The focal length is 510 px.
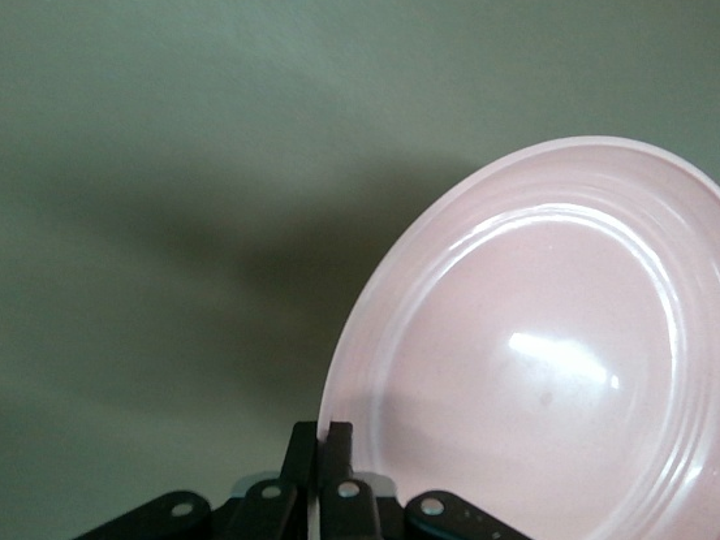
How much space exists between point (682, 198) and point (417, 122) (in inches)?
5.89

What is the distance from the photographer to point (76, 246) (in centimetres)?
25.8

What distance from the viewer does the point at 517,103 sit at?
285mm

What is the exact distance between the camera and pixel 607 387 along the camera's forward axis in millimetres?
184

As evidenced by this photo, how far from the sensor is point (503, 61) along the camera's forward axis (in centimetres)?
27.6

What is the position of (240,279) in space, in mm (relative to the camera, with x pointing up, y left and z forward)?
(-5, 67, 281)

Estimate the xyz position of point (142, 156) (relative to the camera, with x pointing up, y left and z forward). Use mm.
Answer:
(58, 110, 253)

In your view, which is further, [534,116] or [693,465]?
[534,116]

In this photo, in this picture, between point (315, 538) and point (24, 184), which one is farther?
point (24, 184)

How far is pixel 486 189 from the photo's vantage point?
0.14 metres

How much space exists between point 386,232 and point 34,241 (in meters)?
0.18

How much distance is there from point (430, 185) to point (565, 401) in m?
0.15

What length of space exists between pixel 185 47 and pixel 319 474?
207mm

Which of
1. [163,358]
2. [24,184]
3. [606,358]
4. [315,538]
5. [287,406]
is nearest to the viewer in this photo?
[315,538]

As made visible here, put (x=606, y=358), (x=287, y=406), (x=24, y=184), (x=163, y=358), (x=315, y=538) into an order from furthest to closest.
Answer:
(x=287, y=406) > (x=163, y=358) > (x=24, y=184) > (x=606, y=358) > (x=315, y=538)

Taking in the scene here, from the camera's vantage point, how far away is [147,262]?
268mm

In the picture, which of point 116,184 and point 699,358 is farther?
point 116,184

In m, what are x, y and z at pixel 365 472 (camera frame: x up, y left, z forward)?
(-0.064, -0.002, 0.159)

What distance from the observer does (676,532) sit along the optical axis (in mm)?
186

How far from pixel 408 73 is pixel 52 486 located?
0.31 metres

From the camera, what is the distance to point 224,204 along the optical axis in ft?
0.88

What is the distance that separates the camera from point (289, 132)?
264 millimetres

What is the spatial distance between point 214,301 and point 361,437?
5.88 inches
